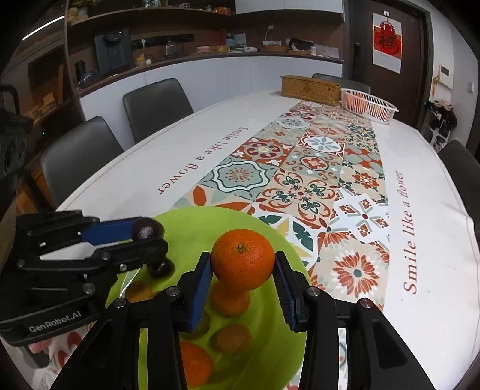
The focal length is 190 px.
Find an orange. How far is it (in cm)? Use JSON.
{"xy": [242, 255], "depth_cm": 10.0}
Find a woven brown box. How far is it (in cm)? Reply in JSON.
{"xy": [314, 90], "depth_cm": 60.9}
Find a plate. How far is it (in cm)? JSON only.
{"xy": [274, 356], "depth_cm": 10.4}
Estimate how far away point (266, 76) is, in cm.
145.3
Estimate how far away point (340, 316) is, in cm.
6.2
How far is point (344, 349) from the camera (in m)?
0.108
